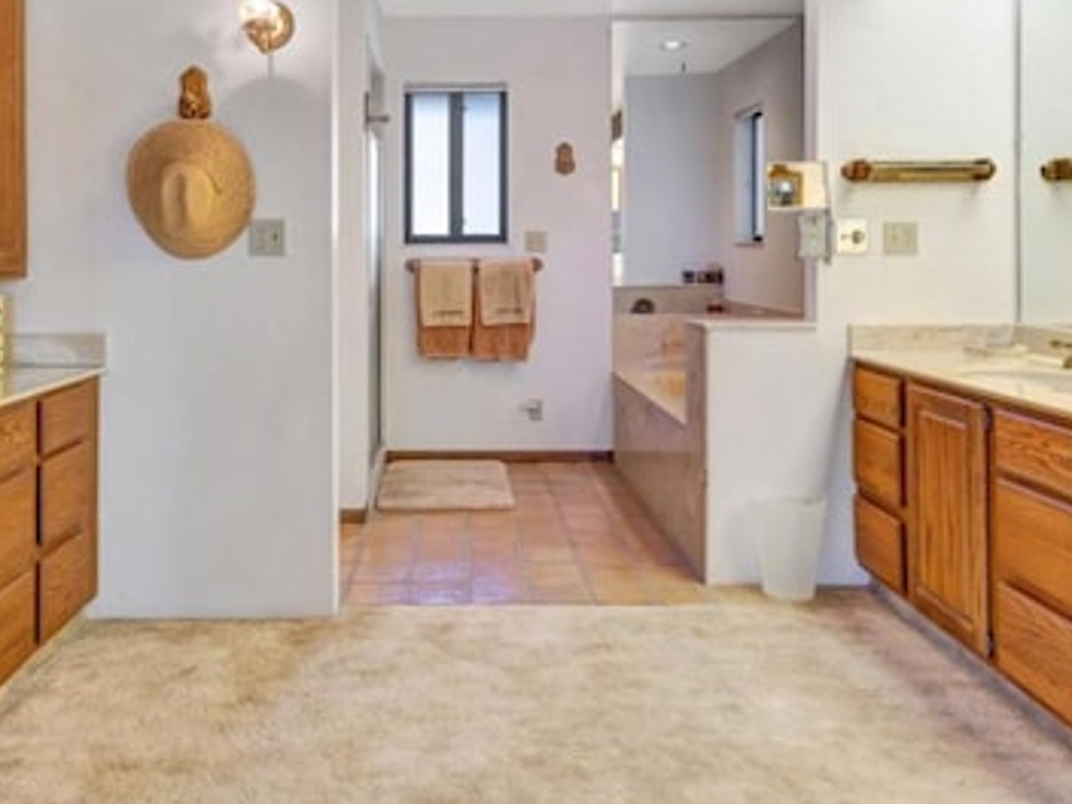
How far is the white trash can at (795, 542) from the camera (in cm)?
315.8
